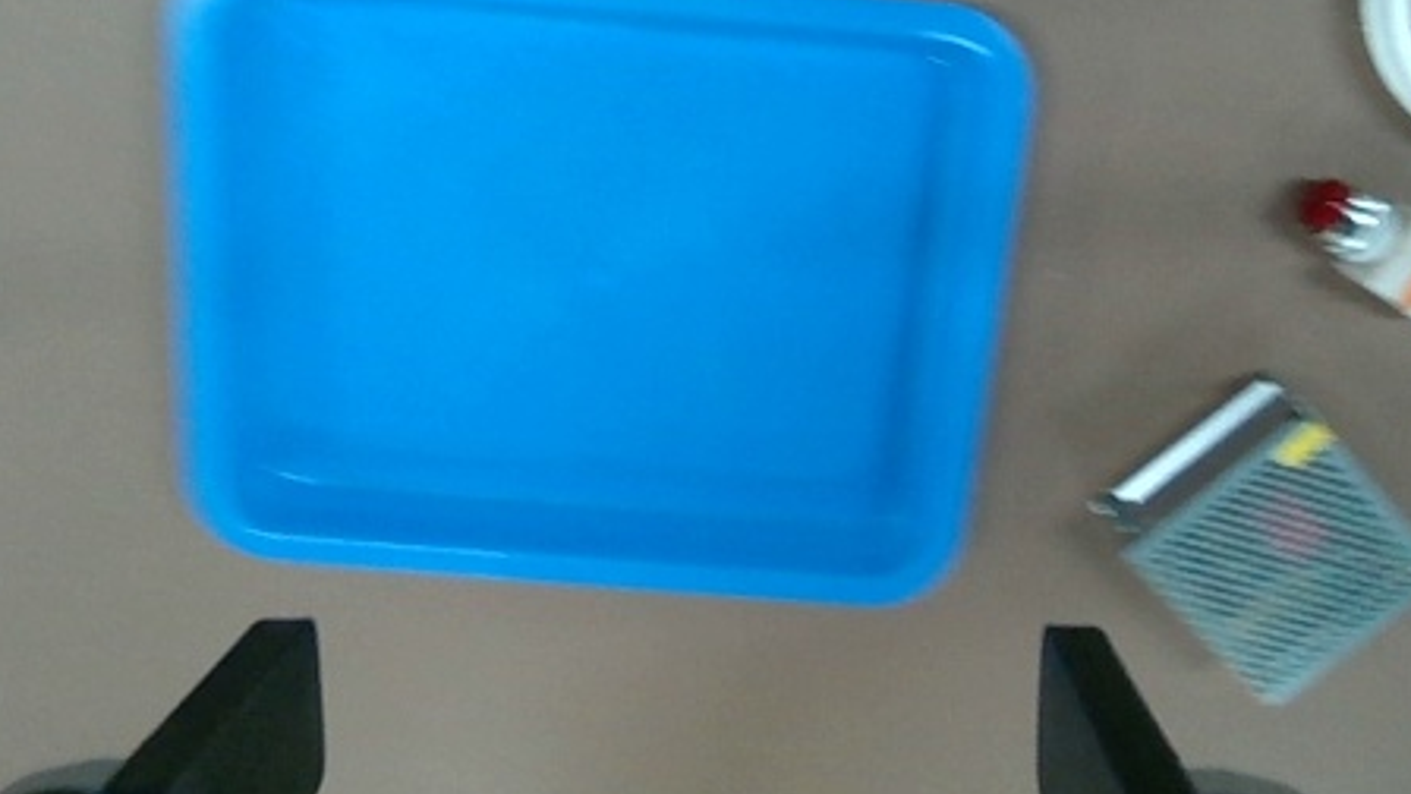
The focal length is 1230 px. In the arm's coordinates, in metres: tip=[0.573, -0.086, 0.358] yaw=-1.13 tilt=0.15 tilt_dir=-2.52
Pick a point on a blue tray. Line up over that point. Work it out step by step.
Blue tray: pixel (596, 278)
Spot straight below the gripper: (708, 180)
Error right in the image ~ -0.049 m
Error up in the image ~ -0.042 m
Image right, in the arm's axes = (cos(yaw), sin(yaw)) = (cos(-1.13), sin(-1.13)) = (0.427, -0.904)
Image up, in the arm's axes = (-sin(yaw), cos(yaw)) = (0.904, 0.427)
Move = error right * image right + error up * image up = -0.049 * (0.427, -0.904) + (-0.042) * (0.904, 0.427) = (-0.059, 0.026) m
Goal = tip + move = (0.573, -0.086) + (-0.059, 0.026) = (0.514, -0.060) m
Distance to move = sqrt((-0.059)**2 + 0.026**2) = 0.064 m
Already lined up (within 0.02 m)? 0.064 >= 0.02, so no
